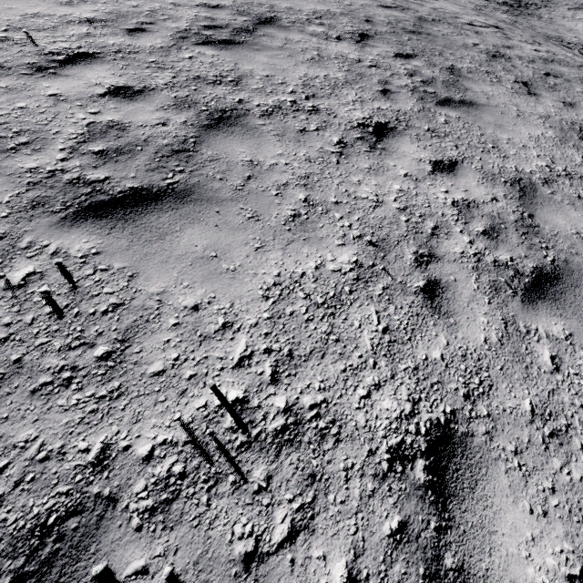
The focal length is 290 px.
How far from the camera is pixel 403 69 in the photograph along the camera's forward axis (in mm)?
5762

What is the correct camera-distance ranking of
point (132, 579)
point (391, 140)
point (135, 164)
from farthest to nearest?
point (391, 140)
point (135, 164)
point (132, 579)

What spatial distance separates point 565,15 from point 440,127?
86.8 m

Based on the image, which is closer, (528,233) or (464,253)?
(464,253)

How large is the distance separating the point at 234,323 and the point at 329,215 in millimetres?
1533

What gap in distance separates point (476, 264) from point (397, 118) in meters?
2.84

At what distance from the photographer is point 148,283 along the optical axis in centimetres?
218

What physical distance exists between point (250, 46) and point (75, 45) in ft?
8.51

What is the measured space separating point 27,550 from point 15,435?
21.3 inches

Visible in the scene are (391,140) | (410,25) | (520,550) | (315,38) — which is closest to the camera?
(520,550)

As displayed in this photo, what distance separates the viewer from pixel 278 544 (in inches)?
58.6

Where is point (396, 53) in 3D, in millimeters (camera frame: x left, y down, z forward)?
(-2273, -5146, 6297)

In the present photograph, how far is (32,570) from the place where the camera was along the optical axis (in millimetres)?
1307

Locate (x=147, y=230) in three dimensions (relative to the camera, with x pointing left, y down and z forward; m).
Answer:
(1.21, -0.52, 2.45)

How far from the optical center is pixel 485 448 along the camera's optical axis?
6.33ft

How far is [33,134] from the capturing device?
2.81 m

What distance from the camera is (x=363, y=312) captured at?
7.77ft

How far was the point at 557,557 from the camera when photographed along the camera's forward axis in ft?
5.46

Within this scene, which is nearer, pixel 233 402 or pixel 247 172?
pixel 233 402

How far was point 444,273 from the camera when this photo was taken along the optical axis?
2783 millimetres

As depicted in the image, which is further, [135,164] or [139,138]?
[139,138]

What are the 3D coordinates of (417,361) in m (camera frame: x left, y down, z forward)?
(-0.95, 0.53, 2.20)

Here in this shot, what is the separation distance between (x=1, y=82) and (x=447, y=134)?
227 inches
